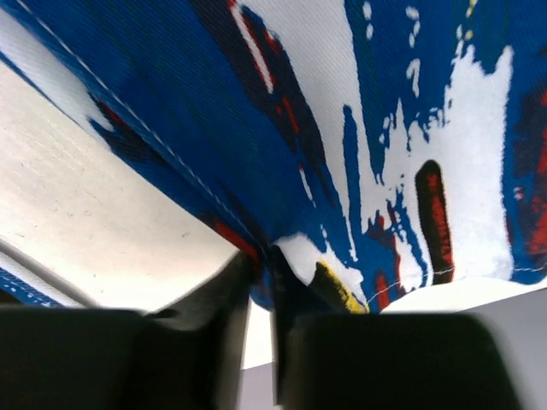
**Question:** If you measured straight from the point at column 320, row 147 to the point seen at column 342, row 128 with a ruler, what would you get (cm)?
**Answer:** 1.0

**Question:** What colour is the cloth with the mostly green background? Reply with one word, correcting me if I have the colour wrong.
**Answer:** Blue

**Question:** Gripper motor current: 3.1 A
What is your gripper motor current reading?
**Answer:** 3.1 A

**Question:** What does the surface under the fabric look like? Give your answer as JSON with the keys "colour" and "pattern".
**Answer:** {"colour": "pale cream or off-white", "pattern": "mostly plain"}

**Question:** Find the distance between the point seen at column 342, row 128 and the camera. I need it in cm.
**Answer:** 11.5

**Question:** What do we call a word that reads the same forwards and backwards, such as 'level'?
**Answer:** A word that reads the same in both directions is called a palindrome.

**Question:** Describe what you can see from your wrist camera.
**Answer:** A piece of patterned fabric with splashes of several colours fills much of the view, gathered towards the dark gripper fingers at the bottom. It lies over a light surface, and part of another patterned item shows at the left edge.

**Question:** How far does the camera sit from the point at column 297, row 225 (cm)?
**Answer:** 14.6

